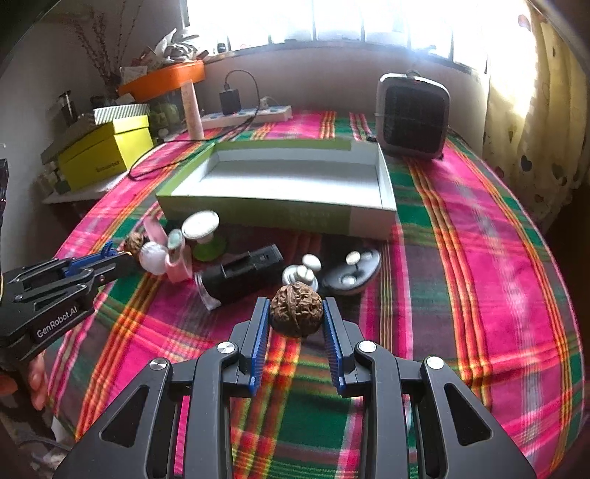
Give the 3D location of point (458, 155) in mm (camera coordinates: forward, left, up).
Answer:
(338, -331, 185)

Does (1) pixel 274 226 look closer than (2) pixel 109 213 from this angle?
Yes

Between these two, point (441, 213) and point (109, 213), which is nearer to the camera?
point (441, 213)

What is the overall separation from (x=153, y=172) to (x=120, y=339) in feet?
1.08

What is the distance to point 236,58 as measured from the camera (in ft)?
1.67

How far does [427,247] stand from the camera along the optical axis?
182 mm

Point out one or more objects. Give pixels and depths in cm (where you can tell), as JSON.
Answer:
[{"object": "tray", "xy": [369, 217], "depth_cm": 17.8}, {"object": "open box", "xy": [384, 192]}, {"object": "walnut", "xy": [297, 313], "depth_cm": 10.5}]

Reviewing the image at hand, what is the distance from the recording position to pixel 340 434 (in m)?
0.09

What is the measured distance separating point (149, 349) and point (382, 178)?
0.903ft

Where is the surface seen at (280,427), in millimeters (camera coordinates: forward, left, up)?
(99, 7, -103)

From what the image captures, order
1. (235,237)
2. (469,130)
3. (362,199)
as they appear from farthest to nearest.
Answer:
(469,130), (362,199), (235,237)

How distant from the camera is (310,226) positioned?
198 millimetres

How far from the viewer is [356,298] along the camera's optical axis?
0.16 meters

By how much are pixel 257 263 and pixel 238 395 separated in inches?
4.12

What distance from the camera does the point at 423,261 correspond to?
6.80 inches

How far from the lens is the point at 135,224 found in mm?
243

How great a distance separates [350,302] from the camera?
0.507ft

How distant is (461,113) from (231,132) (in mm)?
668
